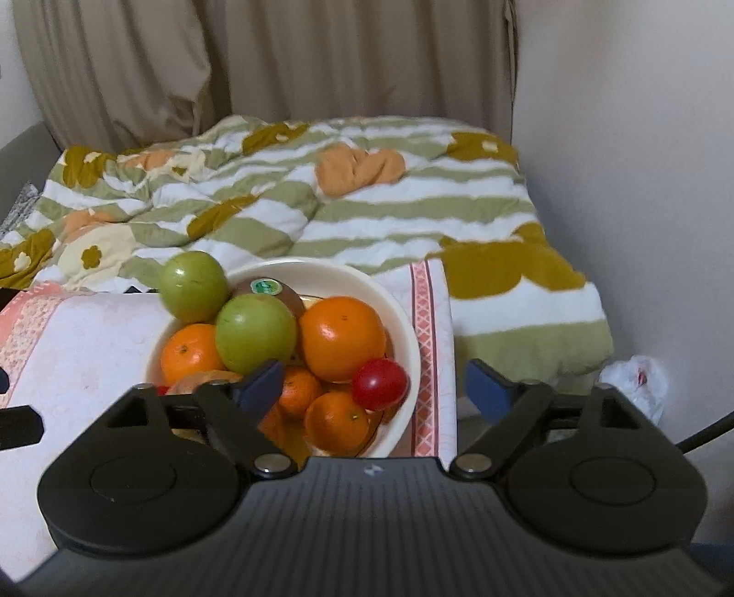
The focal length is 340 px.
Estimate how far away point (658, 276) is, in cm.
44.4
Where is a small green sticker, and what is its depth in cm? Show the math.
Location: (271, 284)
Edges: (250, 284), (282, 288)
Apparent size = √((282 - 250)² + (288 - 284)²) = 32 px
Real size ≈ 2.4 cm
Depth = focal length · real size / apparent size = 340 · 2.4 / 32 = 25.5 cm
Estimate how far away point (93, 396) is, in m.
0.23
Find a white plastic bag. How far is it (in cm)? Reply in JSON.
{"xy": [641, 378], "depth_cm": 44.4}
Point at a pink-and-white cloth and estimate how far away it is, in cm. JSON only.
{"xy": [100, 359], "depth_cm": 25.4}
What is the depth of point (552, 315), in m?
0.37
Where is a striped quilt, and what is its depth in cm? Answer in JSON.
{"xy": [238, 194], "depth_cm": 79.7}
